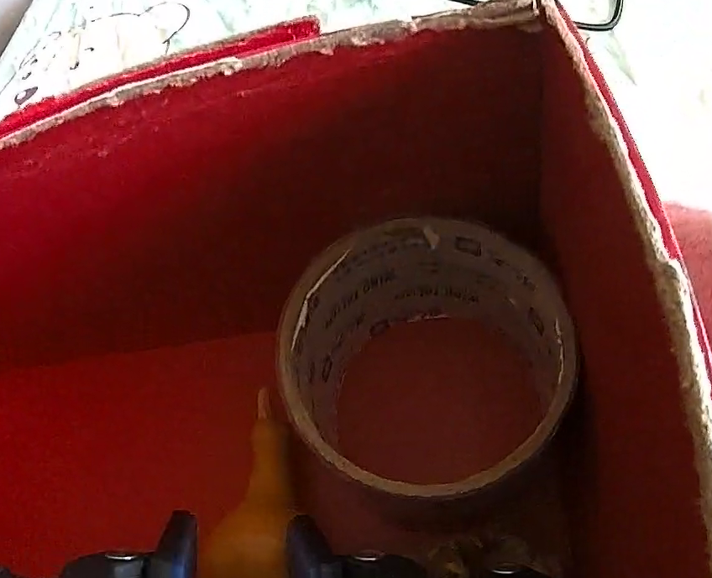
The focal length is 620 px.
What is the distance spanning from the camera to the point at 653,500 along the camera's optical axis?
96mm

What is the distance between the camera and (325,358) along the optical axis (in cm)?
19.9

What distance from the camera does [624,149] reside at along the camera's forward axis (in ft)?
0.318

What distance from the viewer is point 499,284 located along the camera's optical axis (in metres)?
0.188

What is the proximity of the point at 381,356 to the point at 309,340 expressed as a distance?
0.047 m

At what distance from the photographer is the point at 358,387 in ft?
0.720

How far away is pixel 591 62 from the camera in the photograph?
0.110 m

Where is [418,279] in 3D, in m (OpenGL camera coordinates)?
(0.020, 0.003, -0.204)

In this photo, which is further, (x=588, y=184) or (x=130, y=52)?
(x=130, y=52)

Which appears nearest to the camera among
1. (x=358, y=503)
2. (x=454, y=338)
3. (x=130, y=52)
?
(x=358, y=503)

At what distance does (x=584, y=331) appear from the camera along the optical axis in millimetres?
148

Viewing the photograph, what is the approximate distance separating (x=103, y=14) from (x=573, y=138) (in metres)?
0.395

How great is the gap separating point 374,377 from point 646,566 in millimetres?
132

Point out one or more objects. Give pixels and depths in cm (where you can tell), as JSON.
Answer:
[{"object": "box", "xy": [407, 29], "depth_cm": 12.6}, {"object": "gourd", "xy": [248, 549]}]

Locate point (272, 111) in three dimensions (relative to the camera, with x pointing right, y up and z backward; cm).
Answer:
(-1.9, 4.2, -14.3)

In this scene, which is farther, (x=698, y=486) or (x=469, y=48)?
(x=469, y=48)

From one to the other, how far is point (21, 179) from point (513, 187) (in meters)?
0.135

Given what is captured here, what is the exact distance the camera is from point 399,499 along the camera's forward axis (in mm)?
148
